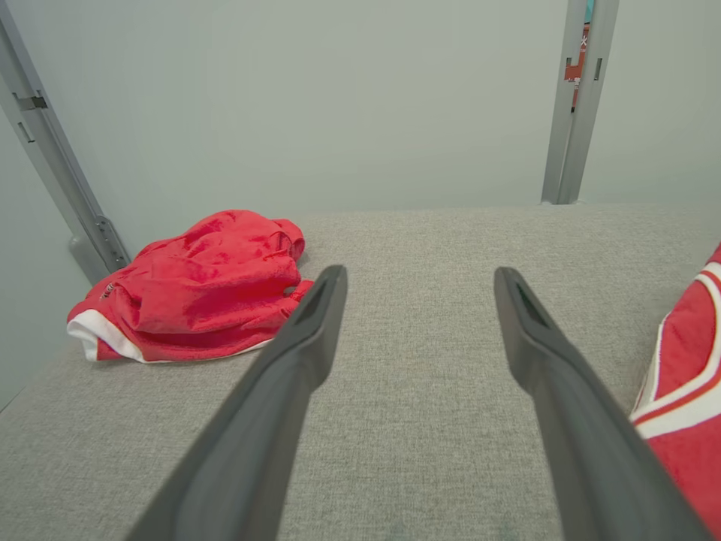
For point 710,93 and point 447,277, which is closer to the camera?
point 447,277

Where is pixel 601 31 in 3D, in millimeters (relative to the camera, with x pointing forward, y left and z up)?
(526, -388, 388)

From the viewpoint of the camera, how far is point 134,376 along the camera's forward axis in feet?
0.88

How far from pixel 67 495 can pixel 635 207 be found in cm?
53.6

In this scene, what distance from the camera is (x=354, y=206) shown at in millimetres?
763

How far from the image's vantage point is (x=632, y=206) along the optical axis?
0.38m

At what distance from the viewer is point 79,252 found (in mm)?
758

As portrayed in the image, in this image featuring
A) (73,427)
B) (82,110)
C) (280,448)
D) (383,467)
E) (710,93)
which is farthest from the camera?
(82,110)

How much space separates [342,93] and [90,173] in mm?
569

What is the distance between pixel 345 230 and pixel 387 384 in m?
0.22

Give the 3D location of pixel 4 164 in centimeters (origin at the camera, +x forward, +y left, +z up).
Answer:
(62.7, 58.0, 17.3)

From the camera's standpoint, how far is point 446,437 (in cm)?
19.3

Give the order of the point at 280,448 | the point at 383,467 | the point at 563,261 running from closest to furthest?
the point at 280,448, the point at 383,467, the point at 563,261

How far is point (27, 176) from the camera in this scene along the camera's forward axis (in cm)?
66.4

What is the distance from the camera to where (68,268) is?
74.5 centimetres

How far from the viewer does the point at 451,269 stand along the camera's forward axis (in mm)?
311

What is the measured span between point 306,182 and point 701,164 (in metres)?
0.77

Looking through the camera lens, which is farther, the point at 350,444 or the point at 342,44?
the point at 342,44

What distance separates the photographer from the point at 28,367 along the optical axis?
2.176 feet

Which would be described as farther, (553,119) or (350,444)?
(553,119)

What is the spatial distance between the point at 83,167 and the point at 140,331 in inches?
28.74

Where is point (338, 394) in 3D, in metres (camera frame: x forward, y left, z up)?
(0.225, 0.013, -0.075)

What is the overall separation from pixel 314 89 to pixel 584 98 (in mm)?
477
